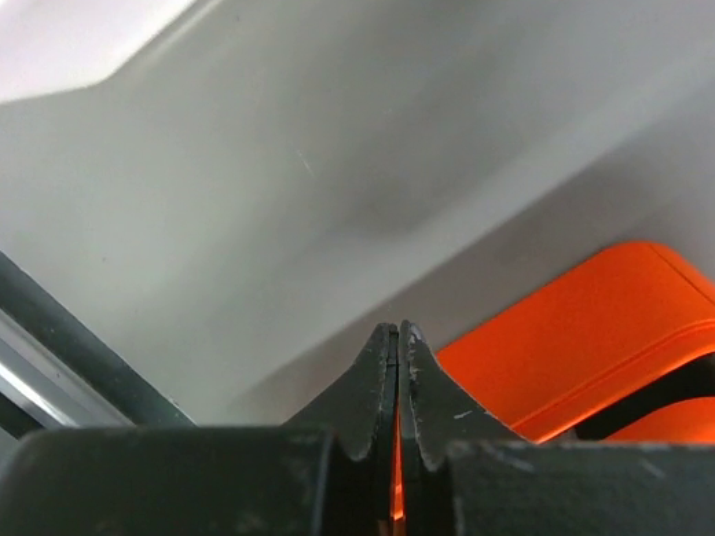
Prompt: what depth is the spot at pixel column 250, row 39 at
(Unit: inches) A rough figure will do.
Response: 6 inches

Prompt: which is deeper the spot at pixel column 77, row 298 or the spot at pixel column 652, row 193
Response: the spot at pixel column 77, row 298

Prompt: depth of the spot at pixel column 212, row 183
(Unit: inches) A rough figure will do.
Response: 7 inches

